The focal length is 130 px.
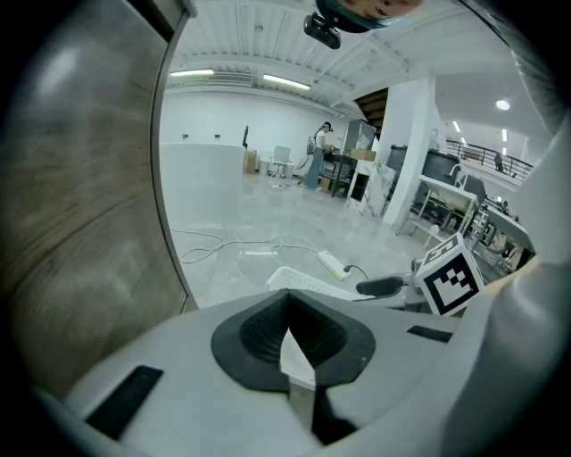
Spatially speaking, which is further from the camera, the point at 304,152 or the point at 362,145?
the point at 304,152

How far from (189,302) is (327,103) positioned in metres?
5.512

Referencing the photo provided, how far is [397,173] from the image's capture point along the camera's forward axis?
1971 millimetres

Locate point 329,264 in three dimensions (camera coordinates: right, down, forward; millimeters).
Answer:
(250, 230, 736)

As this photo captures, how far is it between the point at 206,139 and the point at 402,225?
543.6 centimetres

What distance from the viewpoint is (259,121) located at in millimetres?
3731

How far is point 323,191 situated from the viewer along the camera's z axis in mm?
3146

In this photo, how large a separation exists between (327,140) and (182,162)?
5049 millimetres

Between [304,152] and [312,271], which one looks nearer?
[312,271]

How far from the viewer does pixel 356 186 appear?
2045 millimetres

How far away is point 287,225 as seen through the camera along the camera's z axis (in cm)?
117.2

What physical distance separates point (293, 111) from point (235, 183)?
4.551 meters

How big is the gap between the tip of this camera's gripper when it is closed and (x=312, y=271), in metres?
0.640

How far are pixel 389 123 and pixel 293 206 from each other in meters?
2.721

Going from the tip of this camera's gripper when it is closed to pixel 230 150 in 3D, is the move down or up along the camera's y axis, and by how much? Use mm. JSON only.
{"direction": "up", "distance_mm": 527}

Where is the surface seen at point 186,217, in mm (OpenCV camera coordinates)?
(-737, -52, 879)

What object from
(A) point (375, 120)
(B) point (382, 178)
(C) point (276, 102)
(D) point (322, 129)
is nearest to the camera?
(B) point (382, 178)

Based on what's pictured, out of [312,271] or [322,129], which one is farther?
[322,129]

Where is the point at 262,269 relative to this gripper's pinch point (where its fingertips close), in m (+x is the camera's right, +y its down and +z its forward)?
(-0.126, 0.175, 0.555)

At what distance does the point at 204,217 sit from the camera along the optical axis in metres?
0.919

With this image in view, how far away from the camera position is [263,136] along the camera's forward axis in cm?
398.3

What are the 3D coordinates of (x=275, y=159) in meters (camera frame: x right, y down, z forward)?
(-0.304, -1.862, 3.646)

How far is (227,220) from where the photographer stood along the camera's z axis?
0.980 metres

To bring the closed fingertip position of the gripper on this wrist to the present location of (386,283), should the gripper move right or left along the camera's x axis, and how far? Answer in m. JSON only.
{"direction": "right", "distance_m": 0.171}

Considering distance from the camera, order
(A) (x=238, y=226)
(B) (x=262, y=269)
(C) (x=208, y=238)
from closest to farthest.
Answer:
(B) (x=262, y=269) < (C) (x=208, y=238) < (A) (x=238, y=226)

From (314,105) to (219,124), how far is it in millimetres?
3112

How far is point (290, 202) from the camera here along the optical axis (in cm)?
183.8
